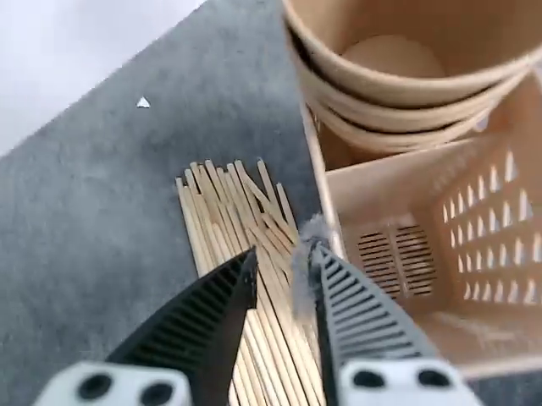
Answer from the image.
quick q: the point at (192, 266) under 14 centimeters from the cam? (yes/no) no
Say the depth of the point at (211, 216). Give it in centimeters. It's roughly 29.4 centimeters from the lens.
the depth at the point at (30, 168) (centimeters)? Roughly 34.5 centimeters.
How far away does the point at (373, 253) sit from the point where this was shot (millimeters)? About 266 millimeters.
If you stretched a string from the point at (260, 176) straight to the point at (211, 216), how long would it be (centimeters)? I get 4.9 centimeters.
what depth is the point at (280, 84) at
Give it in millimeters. Looks like 312 millimeters.
